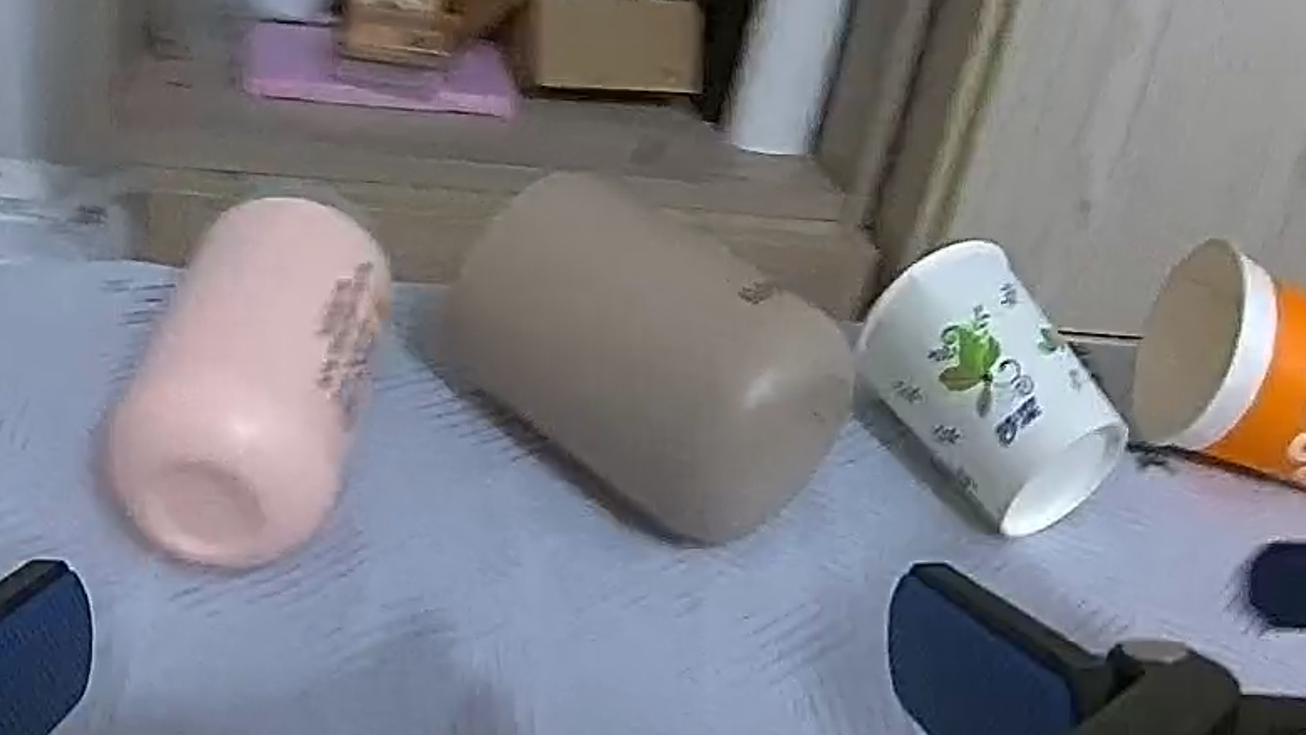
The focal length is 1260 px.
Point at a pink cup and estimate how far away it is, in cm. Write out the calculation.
Position in the image: (253, 403)
Edges: (152, 332), (351, 432)
Span in the image = √((351 − 152)² + (432 − 332)²) = 223 px
Actual span ≈ 5.7 cm
Depth = focal length × actual span ÷ span in the image = 1260 × 5.7 ÷ 223 = 32.2 cm
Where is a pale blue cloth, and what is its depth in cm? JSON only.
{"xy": [463, 690], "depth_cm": 29.6}
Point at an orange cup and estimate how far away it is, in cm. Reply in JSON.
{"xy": [1301, 403], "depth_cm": 38.6}
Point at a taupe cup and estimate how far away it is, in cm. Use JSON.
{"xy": [656, 395], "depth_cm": 33.0}
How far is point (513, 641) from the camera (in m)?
0.313
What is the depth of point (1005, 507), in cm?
36.2
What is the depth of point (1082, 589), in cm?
35.9
